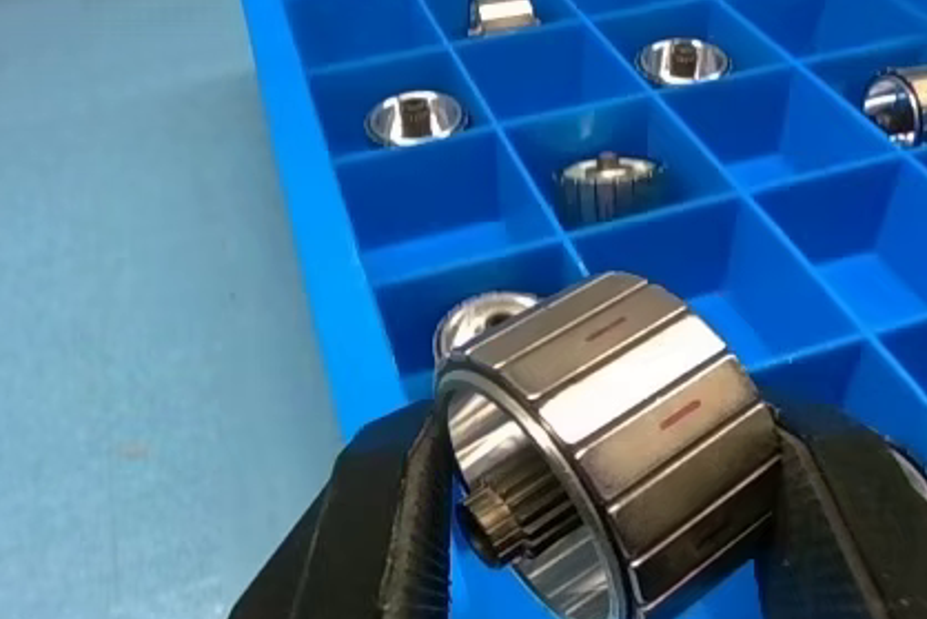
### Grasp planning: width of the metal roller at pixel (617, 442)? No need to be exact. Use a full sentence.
The metal roller at pixel (617, 442) has a width of 3 cm.

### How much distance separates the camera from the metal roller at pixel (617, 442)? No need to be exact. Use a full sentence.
In camera coordinates, the metal roller at pixel (617, 442) has a depth of 8 cm.

